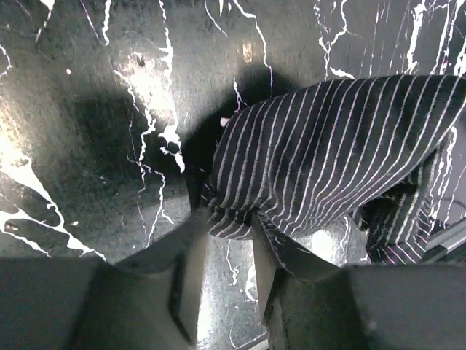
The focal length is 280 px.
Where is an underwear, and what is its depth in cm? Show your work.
Position in the image: (328, 153)
Endpoints: (221, 139), (433, 171)
Size in the image = sqrt((433 - 221)^2 + (171 - 139)^2) = 214 px
True size: about 10.2 cm
Depth = focal length * true size / size in the image = 280 * 10.2 / 214 = 13.3 cm
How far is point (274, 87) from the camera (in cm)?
16.3
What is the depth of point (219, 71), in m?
0.145
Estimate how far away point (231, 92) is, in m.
0.152
